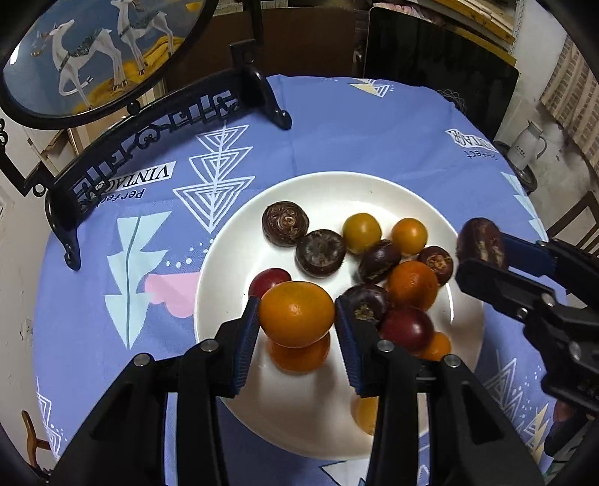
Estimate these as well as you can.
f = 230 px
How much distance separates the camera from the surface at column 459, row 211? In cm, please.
23.9 centimeters
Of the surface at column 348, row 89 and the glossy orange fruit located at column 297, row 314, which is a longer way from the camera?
The surface at column 348, row 89
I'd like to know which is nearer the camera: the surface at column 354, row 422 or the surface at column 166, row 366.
The surface at column 166, row 366
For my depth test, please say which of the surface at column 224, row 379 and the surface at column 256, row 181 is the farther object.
The surface at column 256, row 181
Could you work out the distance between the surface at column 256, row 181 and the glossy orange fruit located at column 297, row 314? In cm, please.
19.8 centimeters
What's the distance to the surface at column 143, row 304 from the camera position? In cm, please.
19.1 centimeters
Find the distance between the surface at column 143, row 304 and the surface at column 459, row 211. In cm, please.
38.2 centimeters
